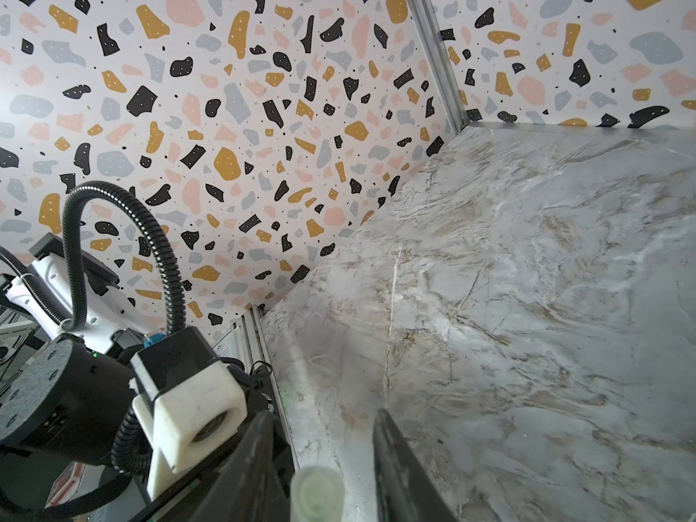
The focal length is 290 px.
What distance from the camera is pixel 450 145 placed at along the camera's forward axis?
0.763 metres

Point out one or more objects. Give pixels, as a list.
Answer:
- clear pen cap (316,493)

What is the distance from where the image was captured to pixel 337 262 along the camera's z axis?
707 mm

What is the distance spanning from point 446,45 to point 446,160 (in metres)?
0.246

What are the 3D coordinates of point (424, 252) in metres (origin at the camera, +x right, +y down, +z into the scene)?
(0.143, -0.016, 0.577)

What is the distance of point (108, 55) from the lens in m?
0.489

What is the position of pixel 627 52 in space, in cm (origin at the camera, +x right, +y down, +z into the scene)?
(41.2, -29.1, 47.4)

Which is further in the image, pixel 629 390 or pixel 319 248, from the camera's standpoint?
pixel 319 248

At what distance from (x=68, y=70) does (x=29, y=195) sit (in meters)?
0.231

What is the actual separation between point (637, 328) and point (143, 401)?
1.498 feet

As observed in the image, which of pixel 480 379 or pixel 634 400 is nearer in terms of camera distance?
pixel 634 400

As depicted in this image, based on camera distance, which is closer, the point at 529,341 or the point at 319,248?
the point at 529,341

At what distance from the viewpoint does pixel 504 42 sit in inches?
23.53

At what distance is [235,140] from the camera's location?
0.625 metres

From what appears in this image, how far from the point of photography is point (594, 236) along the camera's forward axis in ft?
1.417

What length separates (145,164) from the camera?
1.869ft

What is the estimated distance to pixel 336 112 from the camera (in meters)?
0.693

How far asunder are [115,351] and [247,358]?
41.2 centimetres
